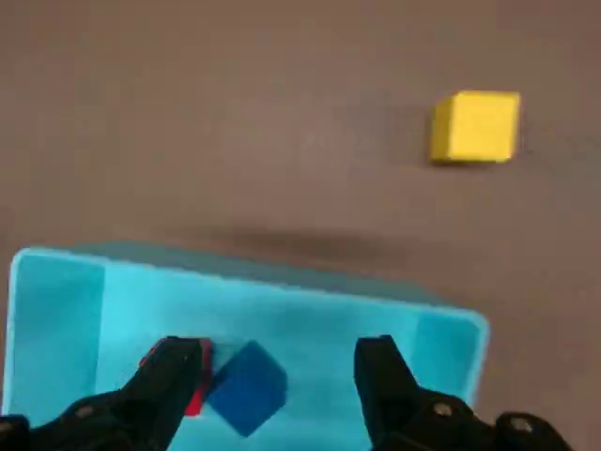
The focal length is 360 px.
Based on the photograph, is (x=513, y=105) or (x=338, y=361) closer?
(x=513, y=105)

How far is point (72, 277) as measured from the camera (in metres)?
0.29

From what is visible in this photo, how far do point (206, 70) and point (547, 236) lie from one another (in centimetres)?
34.2

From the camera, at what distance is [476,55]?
0.31m

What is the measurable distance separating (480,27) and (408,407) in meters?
0.33

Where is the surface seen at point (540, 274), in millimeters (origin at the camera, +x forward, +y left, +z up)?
(336, -221, -42)

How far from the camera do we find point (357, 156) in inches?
12.75

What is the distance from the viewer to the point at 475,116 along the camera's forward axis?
0.27 meters

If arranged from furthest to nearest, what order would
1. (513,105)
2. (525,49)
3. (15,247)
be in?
(15,247) → (525,49) → (513,105)

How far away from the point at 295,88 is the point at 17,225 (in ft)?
0.93

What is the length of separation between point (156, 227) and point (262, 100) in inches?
5.90

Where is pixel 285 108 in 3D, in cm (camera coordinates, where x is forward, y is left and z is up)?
(31.9, 1.6, 10.6)

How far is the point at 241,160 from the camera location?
1.064 ft

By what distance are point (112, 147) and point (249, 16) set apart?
0.17m

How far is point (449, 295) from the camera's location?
33.9 centimetres

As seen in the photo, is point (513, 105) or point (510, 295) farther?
point (510, 295)

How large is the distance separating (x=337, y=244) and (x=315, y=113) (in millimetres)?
119

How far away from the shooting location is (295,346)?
0.34m

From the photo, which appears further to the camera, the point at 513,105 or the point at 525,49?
the point at 525,49

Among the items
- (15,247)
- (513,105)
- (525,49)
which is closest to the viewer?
(513,105)

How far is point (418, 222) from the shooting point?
33.1 cm

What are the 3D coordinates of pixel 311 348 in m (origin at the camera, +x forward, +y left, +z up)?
(0.343, -0.007, -0.112)

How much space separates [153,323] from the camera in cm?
34.0
